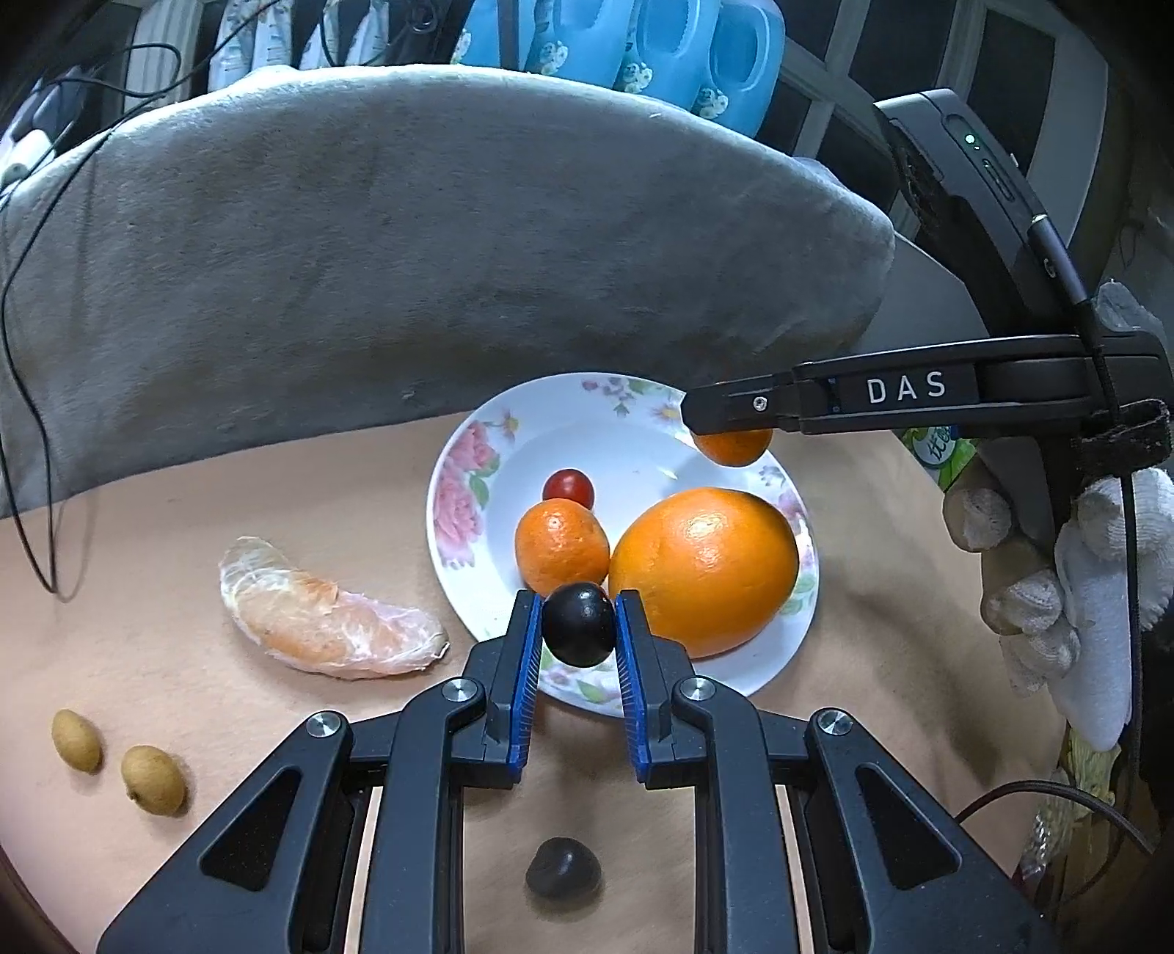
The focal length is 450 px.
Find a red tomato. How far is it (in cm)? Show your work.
Position in the image: (569, 485)
Edges: (546, 482), (594, 491)
Span in pixels = sqrt((594 - 546)**2 + (491 - 482)**2) = 49 px
Physical span ~ 2.1 cm
Depth = focal length * physical span / span in pixels = 450 * 2.1 / 49 = 19.3 cm
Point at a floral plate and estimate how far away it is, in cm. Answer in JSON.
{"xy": [617, 428], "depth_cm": 24.1}
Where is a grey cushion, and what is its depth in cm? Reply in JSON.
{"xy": [283, 256], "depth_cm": 14.1}
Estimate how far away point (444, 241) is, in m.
0.17
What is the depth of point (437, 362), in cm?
22.0
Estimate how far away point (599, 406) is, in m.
0.24
